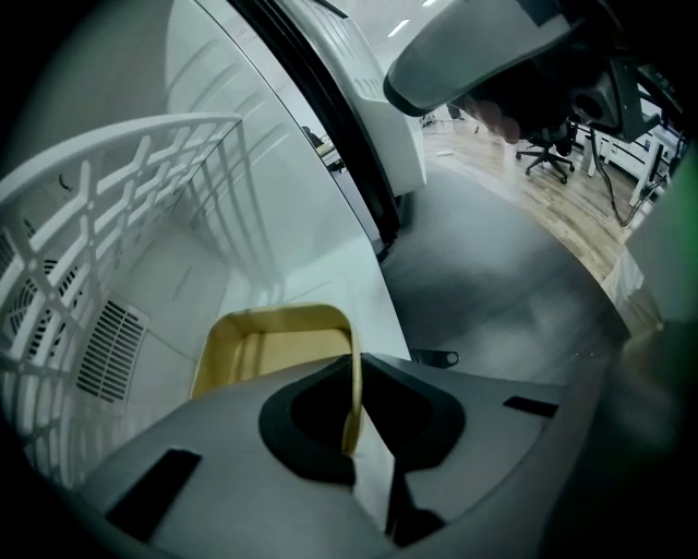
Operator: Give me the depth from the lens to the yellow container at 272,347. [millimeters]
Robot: From where the picture was taken, the yellow container at 272,347 is about 155 mm away.
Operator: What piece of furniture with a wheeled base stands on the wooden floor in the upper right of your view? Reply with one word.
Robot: Chair
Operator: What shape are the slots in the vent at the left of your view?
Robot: They are long, narrow and straight.
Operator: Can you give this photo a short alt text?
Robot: Robot gripper holding a yellow container
